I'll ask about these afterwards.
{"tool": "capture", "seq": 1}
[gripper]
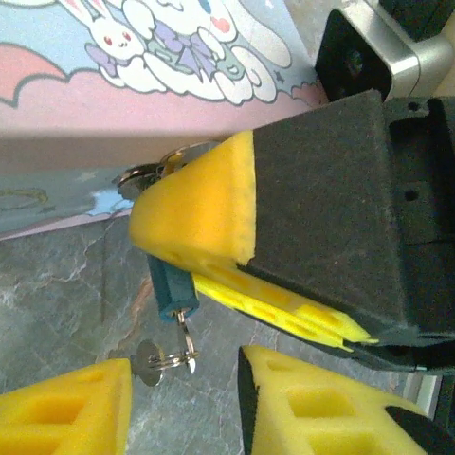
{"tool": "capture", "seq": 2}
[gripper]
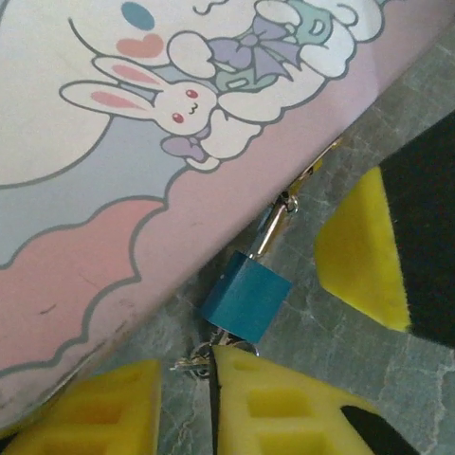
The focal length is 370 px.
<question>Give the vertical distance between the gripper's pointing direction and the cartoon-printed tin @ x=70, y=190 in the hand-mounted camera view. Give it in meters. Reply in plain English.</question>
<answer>A correction of 0.051 m up.</answer>
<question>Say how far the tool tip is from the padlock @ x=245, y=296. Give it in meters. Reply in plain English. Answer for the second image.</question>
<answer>About 0.035 m from the padlock @ x=245, y=296.</answer>
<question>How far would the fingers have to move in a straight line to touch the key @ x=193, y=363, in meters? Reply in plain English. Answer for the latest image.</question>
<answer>The fingertips are 0.035 m from the key @ x=193, y=363.</answer>
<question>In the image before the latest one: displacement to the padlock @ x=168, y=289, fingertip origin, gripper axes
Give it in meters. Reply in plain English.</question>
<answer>About 0.004 m to the left, 0.015 m up and 0.012 m forward.</answer>
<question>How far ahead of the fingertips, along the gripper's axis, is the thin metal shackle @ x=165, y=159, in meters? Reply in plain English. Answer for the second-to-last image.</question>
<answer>0.026 m forward.</answer>
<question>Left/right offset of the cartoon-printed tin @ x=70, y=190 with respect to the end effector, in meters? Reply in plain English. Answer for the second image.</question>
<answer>Something like 0.019 m to the left.</answer>
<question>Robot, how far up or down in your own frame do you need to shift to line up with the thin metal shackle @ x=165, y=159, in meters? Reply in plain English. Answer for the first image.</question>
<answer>You need 0.046 m up.</answer>
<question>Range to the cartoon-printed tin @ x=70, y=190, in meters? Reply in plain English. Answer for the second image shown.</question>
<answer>Somewhere near 0.062 m.</answer>
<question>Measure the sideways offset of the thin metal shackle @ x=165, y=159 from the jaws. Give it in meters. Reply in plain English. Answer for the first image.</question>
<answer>Should be 0.005 m to the left.</answer>
